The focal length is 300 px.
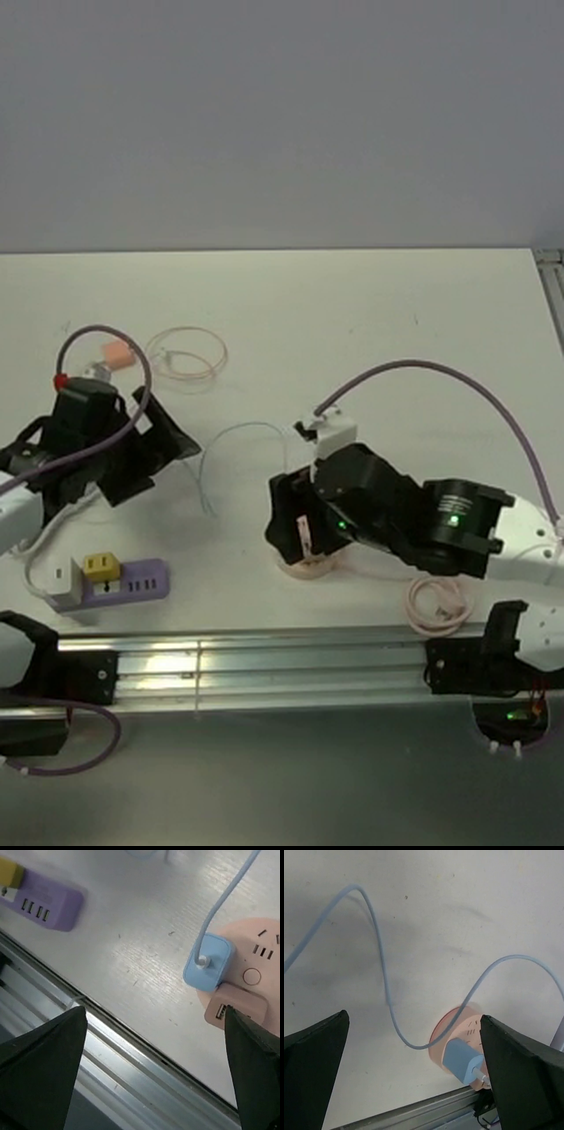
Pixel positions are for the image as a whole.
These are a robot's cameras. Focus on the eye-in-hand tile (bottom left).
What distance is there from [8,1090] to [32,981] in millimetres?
312

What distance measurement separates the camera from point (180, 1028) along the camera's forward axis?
309 millimetres

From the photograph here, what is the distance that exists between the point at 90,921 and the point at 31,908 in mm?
64

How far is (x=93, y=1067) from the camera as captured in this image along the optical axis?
352 mm

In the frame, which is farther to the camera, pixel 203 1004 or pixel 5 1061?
pixel 203 1004

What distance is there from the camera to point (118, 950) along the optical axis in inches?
12.94

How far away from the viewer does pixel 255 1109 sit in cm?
9.5

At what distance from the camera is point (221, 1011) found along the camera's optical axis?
0.220m

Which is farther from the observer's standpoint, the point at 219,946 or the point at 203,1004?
the point at 203,1004

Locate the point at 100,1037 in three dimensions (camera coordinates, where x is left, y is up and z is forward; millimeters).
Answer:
(44, -54, 346)

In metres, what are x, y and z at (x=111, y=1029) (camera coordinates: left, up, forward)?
(0.031, -0.043, 0.340)

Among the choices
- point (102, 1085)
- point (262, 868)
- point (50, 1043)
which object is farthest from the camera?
point (102, 1085)

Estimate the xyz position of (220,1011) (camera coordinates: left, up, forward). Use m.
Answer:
(-0.059, -0.016, 0.219)

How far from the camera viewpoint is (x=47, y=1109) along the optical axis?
4.19 inches

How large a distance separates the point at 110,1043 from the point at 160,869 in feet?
0.637

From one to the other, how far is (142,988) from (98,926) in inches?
3.37

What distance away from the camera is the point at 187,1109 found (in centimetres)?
31.2

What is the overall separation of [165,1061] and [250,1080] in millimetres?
226

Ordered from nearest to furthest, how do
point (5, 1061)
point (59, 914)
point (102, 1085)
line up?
point (5, 1061)
point (59, 914)
point (102, 1085)

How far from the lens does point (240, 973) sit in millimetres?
253

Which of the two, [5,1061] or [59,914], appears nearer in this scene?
[5,1061]

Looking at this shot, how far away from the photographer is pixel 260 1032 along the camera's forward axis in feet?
0.342

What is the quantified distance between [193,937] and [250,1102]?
0.707ft
